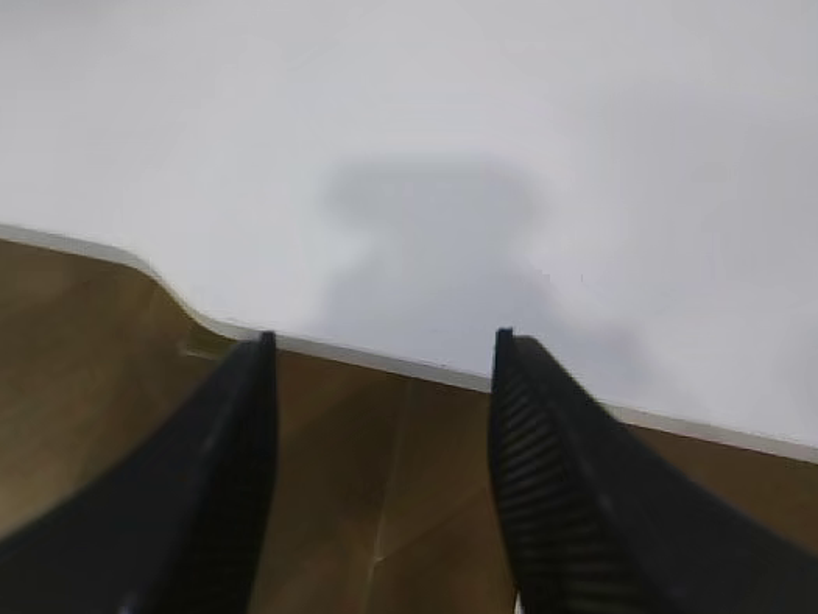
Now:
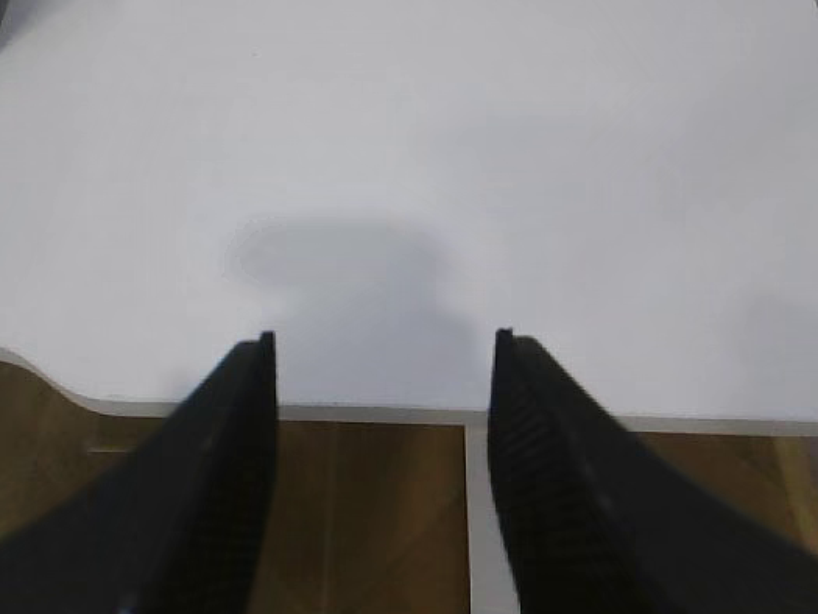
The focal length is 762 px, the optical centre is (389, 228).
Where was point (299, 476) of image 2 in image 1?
[374, 412]
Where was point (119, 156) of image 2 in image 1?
[267, 79]
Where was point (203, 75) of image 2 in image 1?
[359, 7]
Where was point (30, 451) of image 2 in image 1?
[130, 341]
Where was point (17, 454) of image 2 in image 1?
[119, 342]
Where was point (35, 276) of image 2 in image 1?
[176, 186]
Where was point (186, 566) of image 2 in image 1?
on the gripper
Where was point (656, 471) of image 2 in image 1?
on the gripper
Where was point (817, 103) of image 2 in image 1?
out of view
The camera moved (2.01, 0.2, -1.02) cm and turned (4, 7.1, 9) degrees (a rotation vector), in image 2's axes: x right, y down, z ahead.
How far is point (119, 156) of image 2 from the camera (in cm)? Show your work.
Same point in image 1: (267, 79)
Lens distortion: small
Corrected for the turn = (267, 79) rotated by (-4, -7.1, -9) degrees = (151, 159)
Shift in x = 151 - 119 = 32 px
Pixels from centre = 151 - 389 = -238 px
Depth = (focal length * move right - pixels from centre * move ahead) / shift = (762 * 2.01 - (-238) * (-1.02)) / 32 = (1531.62 - 242.76) / 32 = 1288.86 / 32 = 40.3 cm
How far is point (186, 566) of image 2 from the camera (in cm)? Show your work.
Same point in image 1: it moves with the camera, so can't triangulate
Depth by eye ≈ 7.1 cm
